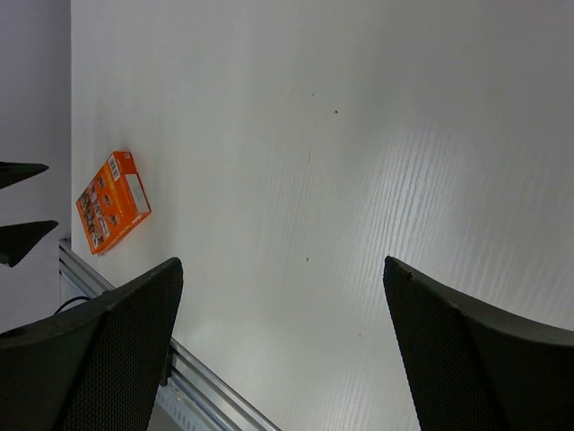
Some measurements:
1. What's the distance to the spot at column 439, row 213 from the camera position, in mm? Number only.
257
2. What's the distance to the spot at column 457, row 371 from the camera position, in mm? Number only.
85
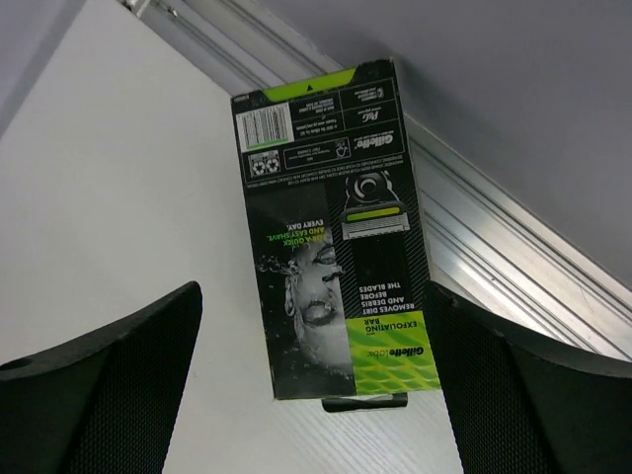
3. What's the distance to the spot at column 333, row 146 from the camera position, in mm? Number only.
216
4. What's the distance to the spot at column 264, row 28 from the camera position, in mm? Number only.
280
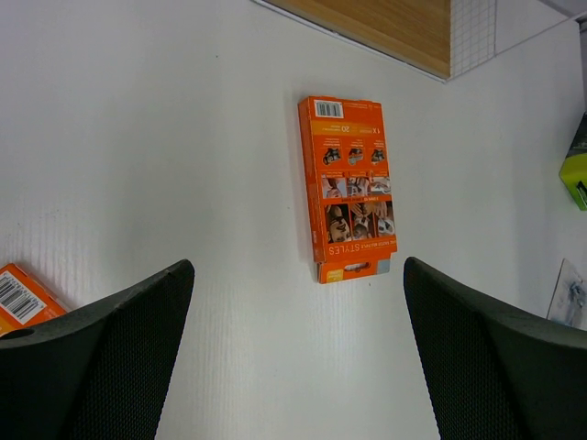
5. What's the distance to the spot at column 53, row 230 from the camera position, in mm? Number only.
277
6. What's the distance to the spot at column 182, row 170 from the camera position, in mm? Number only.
327
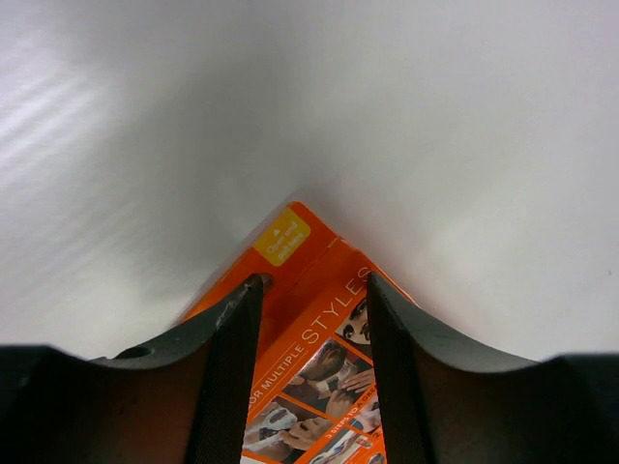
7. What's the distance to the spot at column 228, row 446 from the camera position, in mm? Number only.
94
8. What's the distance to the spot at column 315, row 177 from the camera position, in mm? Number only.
151
